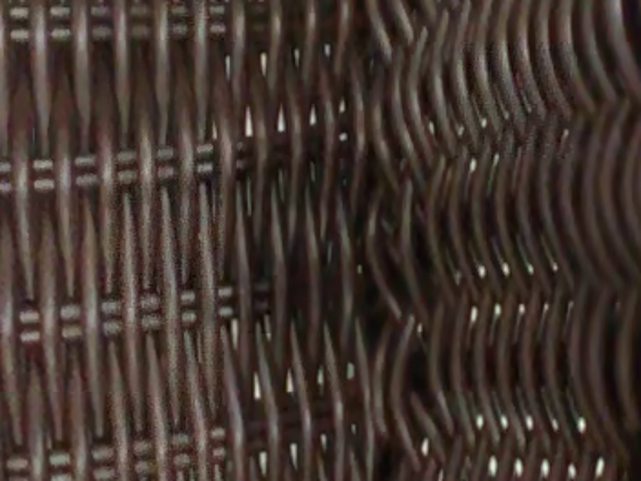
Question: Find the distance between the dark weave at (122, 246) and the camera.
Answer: 212 mm

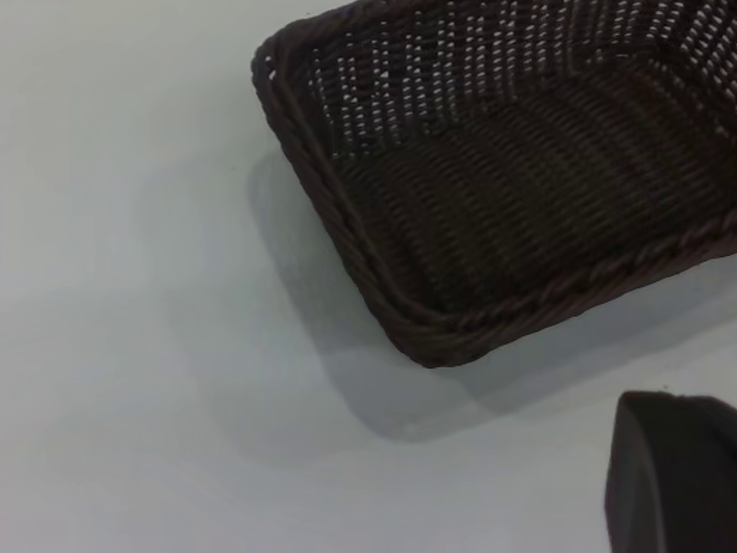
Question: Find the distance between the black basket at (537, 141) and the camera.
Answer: 530 mm

